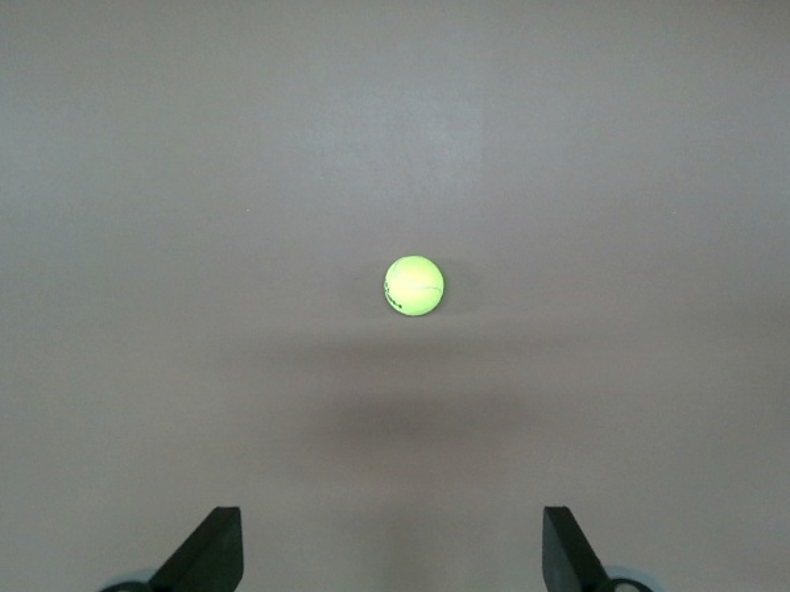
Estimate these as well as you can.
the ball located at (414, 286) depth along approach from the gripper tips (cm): 38
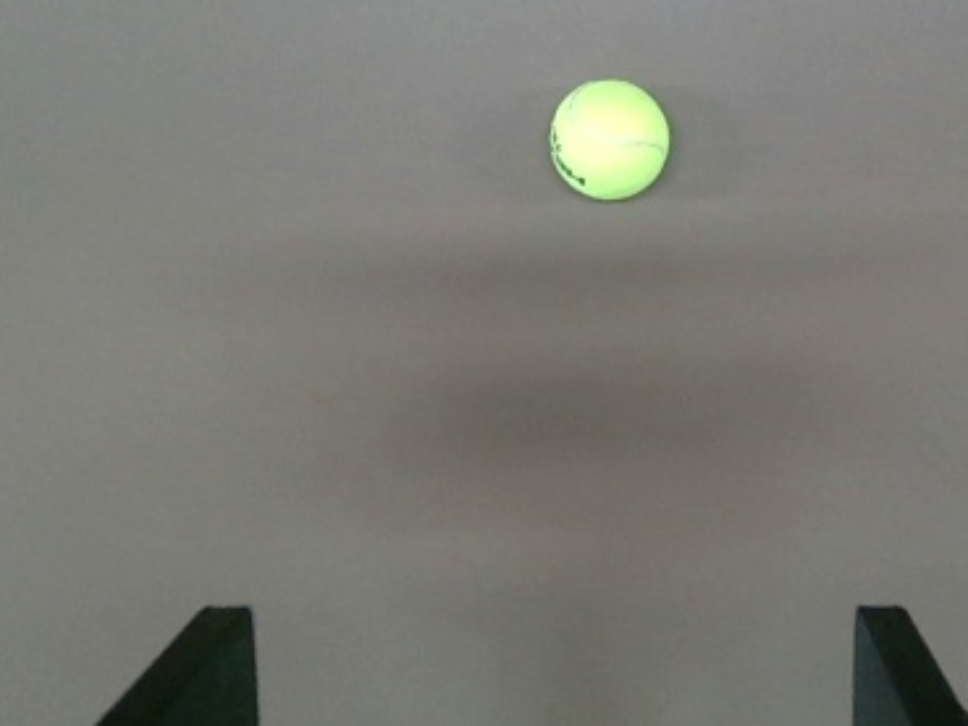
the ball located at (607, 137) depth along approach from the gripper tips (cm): 38
